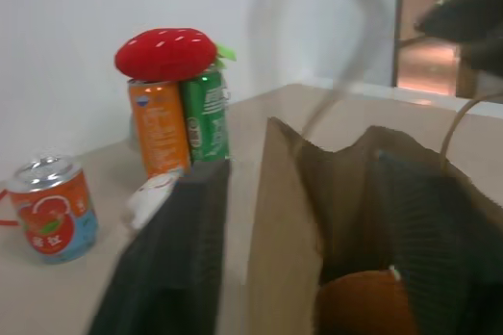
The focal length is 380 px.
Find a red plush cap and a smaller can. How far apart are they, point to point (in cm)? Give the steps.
Red plush cap: pixel (167, 54), depth ≈ 42.0 cm
Smaller can: pixel (47, 189), depth ≈ 34.9 cm
Gap across the image ≈ 17.0 cm
Depth gap = 42.0 - 34.9 = 7.1 cm
Distance = √(gap across the image² + depth gap²) = √(17.0² + 7.1²) = 18.4 cm
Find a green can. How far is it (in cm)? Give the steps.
Pixel: (204, 98)
Edges: (185, 117), (224, 111)
Size in the image = √((224 - 185)² + (117 - 111)²) = 39 px
Actual size ≈ 4.9 cm
Depth = focal length · actual size / size in the image = 380 · 4.9 / 39 = 47.7 cm
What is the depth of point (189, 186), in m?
0.08
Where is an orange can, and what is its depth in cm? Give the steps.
Pixel: (154, 100)
Edges: (136, 129), (184, 121)
Size in the image = √((184 - 136)² + (129 - 121)²) = 49 px
Actual size ≈ 5.6 cm
Depth = focal length · actual size / size in the image = 380 · 5.6 / 49 = 43.4 cm
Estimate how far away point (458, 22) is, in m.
0.21
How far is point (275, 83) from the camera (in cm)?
89.0
